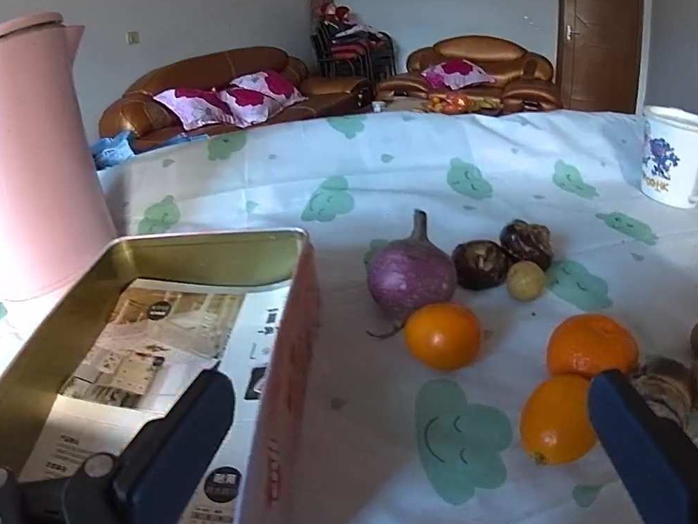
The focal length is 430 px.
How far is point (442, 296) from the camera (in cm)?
23.6
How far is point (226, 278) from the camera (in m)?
0.273
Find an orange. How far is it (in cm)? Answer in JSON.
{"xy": [443, 333], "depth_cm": 20.2}
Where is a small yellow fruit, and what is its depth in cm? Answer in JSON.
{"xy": [524, 275], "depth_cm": 25.8}
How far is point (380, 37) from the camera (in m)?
3.873
